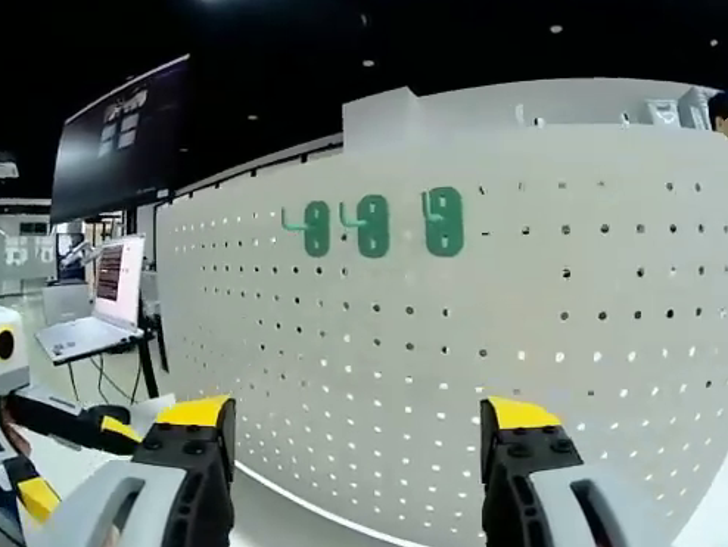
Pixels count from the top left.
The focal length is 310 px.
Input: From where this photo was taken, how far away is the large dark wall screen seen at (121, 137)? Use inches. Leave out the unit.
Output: 21.2
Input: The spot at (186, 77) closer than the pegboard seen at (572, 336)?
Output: no
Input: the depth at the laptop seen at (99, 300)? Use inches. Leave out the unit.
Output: 27.1
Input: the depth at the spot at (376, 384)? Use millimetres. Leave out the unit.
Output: 231
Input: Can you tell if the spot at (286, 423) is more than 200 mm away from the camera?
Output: yes
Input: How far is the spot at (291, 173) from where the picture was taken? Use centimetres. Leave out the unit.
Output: 25.7
